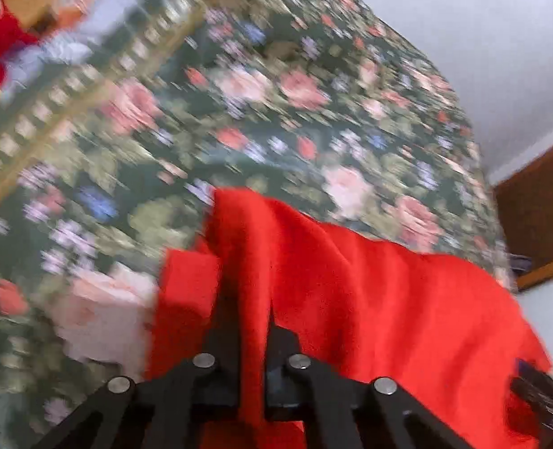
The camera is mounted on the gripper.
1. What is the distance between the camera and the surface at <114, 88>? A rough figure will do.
17 cm
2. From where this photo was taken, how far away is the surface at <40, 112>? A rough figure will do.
12 cm
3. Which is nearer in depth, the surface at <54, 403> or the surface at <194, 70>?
The surface at <54, 403>
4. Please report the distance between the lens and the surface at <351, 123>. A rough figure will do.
25 cm
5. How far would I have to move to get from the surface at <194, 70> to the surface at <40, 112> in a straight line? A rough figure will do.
15 cm
